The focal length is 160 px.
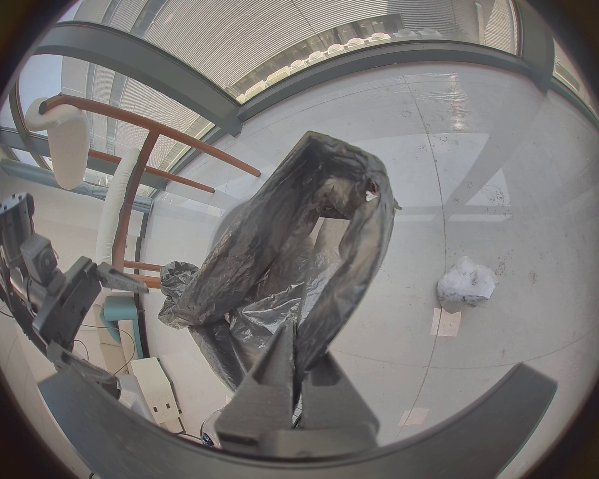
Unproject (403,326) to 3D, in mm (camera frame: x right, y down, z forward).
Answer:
(228, 187, 291)

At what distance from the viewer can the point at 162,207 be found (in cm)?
142.7

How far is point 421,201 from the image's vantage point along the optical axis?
0.306 m

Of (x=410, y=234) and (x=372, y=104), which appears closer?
(x=410, y=234)

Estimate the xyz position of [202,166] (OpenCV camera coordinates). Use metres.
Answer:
(-0.666, -0.506, 0.937)

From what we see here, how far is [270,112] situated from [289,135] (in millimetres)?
246

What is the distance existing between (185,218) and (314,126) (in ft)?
3.180

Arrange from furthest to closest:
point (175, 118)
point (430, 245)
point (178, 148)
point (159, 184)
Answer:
point (159, 184), point (178, 148), point (175, 118), point (430, 245)

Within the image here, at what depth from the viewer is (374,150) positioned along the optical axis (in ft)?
1.229

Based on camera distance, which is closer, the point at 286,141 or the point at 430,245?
the point at 430,245

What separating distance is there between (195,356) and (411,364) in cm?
105.2

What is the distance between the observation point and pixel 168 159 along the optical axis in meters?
1.142

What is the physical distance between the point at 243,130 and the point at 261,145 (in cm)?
23.9

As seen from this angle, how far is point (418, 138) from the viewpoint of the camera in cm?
31.3

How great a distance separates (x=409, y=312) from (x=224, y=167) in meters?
0.960

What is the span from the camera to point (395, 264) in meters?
0.323

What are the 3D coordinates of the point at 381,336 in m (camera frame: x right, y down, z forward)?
(0.186, 0.216, 0.312)

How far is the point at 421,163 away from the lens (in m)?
0.309

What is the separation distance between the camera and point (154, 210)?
1.680 m

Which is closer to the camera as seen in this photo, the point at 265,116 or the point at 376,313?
the point at 376,313

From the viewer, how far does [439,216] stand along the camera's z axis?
282 mm

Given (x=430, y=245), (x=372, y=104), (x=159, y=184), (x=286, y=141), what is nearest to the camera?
(x=430, y=245)

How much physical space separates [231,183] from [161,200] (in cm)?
155.1
